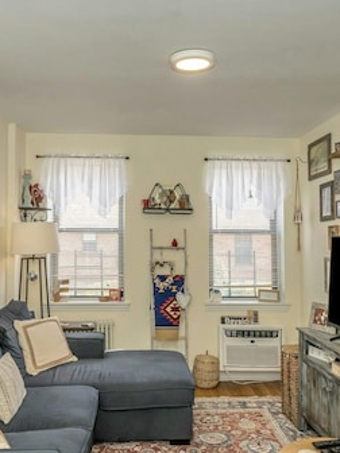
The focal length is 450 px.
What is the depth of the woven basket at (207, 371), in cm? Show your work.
Opposite edges: (206, 352), (206, 389)
Real span ≈ 36.4 cm
Apparent span = 389 - 352 = 37 px
Distance from the camera = focal length * real span / apparent span = 450 * 36.4 / 37 = 442.7 cm
